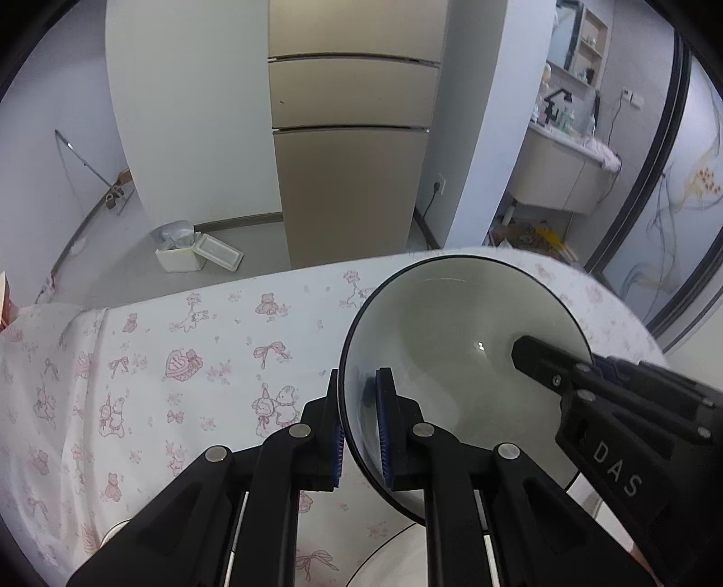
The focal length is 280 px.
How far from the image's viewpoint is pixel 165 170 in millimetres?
1080

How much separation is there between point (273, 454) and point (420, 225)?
1.654 meters

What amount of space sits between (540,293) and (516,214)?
2.015 m

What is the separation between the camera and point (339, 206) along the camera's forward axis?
0.987 m

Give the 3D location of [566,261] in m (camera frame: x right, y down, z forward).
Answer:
(1.434, -0.295, 1.531)

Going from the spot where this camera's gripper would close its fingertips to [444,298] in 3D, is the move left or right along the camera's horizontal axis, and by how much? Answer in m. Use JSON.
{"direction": "right", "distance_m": 0.043}

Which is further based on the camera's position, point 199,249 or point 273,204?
point 273,204

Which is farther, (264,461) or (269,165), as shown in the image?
(269,165)

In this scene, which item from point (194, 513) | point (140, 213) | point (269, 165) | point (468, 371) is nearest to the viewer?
point (194, 513)

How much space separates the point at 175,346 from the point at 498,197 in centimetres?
135.2

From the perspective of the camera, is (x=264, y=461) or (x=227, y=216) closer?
(x=264, y=461)

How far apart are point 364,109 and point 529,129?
2.627ft

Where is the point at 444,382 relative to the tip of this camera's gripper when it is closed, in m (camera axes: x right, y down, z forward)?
(0.048, 0.010, 0.020)

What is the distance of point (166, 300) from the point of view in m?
0.277

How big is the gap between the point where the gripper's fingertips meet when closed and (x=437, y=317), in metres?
0.050

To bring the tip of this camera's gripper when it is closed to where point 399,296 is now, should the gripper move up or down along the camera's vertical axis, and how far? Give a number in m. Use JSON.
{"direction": "up", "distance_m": 0.038}

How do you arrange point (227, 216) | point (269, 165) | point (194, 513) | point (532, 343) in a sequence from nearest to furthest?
point (194, 513), point (532, 343), point (269, 165), point (227, 216)

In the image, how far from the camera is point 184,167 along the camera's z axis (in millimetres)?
1111

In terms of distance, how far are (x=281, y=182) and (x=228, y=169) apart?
618mm

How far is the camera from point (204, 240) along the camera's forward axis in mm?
1211

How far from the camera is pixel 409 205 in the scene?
1.039 metres

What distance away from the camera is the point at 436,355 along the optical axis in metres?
0.149

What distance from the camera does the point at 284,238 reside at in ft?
4.844

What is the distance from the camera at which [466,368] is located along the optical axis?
0.494ft

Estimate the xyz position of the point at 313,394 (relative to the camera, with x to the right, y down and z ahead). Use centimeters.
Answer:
(-4.1, 7.9, 23.0)

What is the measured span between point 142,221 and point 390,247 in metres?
1.851

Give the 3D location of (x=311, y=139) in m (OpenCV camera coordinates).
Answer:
(-0.157, -0.519, 0.755)
